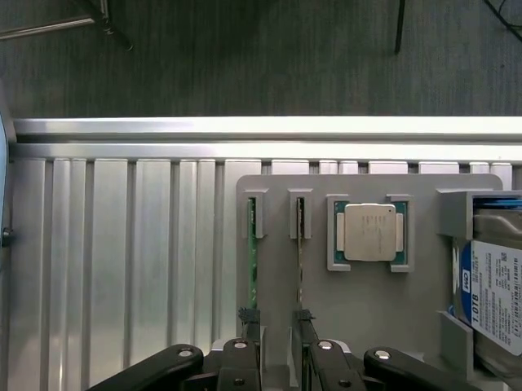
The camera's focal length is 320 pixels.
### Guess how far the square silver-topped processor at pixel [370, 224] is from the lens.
In this image, the depth of the square silver-topped processor at pixel [370, 224] is roughly 24.1cm.

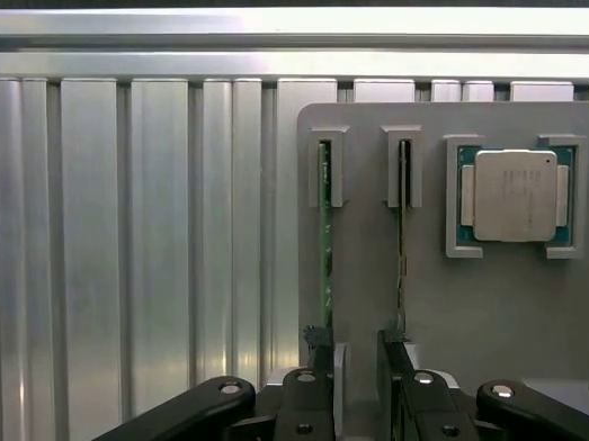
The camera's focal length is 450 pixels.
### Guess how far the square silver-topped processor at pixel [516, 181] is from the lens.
In this image, the depth of the square silver-topped processor at pixel [516, 181] is roughly 20.6cm.

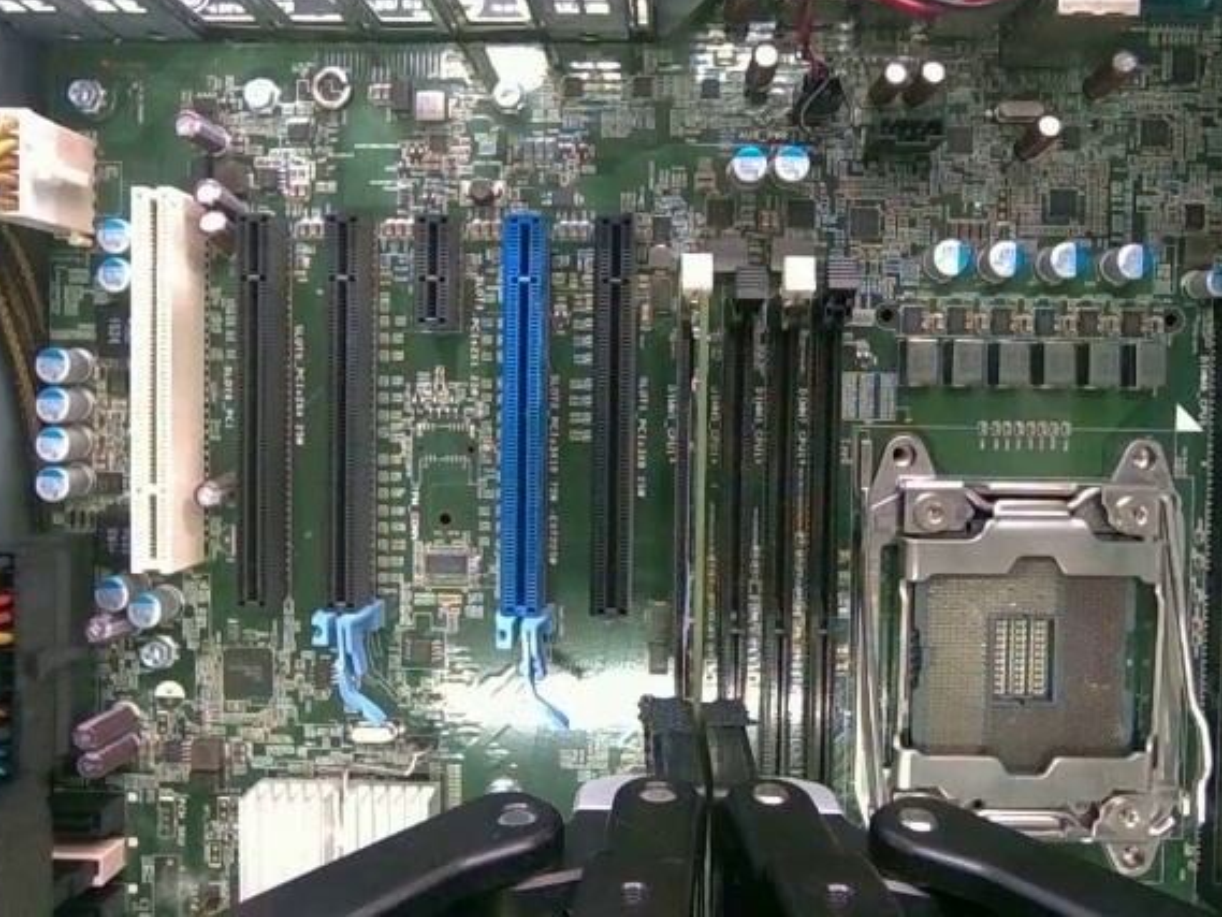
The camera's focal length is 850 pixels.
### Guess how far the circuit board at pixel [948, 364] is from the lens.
In this image, the depth of the circuit board at pixel [948, 364] is roughly 19.4cm.

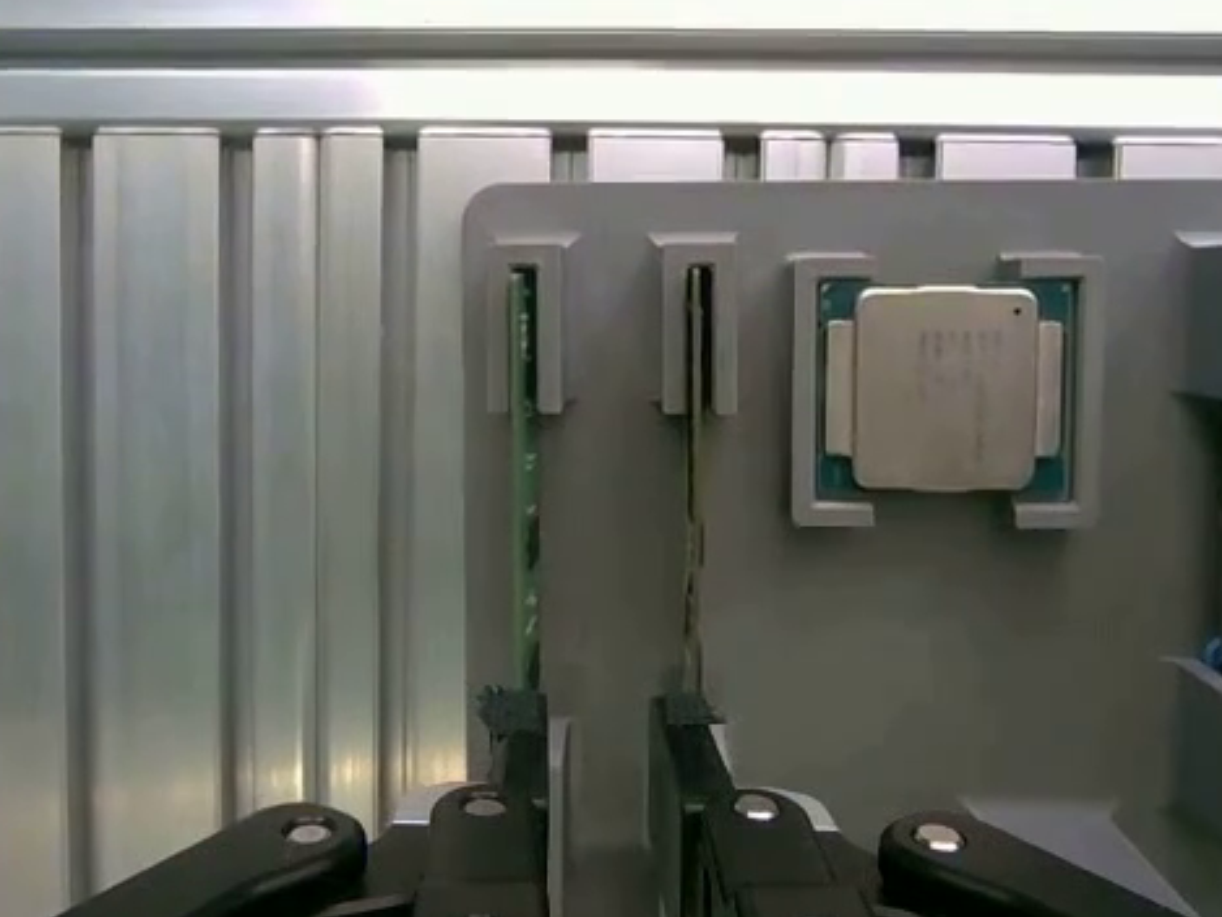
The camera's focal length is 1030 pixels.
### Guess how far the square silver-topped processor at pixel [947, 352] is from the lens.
In this image, the depth of the square silver-topped processor at pixel [947, 352] is roughly 21.5cm.

